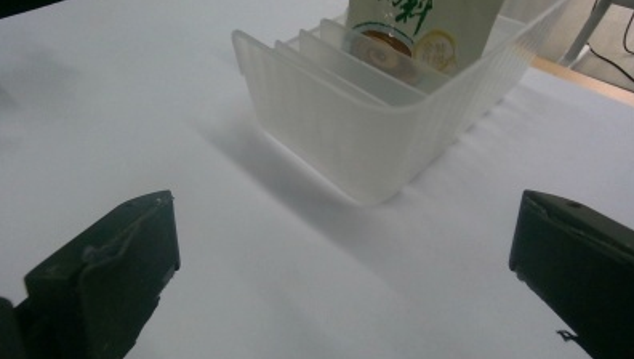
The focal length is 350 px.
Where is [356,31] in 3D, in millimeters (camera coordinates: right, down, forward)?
(30, -112, 264)

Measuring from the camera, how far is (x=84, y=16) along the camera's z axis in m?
0.41

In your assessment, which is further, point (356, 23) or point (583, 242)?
point (356, 23)

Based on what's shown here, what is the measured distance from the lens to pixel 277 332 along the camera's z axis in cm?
18.4

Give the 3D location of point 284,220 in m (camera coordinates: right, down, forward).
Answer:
(-0.022, 0.027, 0.229)

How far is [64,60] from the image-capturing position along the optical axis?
0.35m

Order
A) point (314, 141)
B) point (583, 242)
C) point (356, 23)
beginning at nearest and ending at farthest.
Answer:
point (583, 242), point (314, 141), point (356, 23)

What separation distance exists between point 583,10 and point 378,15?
2196 millimetres

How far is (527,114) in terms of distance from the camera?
0.986ft

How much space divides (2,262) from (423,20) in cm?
30.8

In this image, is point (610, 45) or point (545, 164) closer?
point (545, 164)

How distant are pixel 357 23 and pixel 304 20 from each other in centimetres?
16.7

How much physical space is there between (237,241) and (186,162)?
8.5 cm

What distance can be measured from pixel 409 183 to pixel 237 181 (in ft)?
0.40

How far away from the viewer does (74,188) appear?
24.9 cm

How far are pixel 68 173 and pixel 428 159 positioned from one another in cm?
26.5

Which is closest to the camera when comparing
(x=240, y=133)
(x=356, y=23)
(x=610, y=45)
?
(x=356, y=23)

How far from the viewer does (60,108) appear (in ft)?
1.00

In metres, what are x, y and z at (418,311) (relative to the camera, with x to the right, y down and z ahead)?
(0.056, 0.073, 0.190)

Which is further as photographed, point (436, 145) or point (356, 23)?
point (356, 23)

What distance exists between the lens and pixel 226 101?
1.022 ft

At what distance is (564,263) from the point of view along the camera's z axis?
73mm

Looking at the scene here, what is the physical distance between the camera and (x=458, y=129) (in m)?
0.26
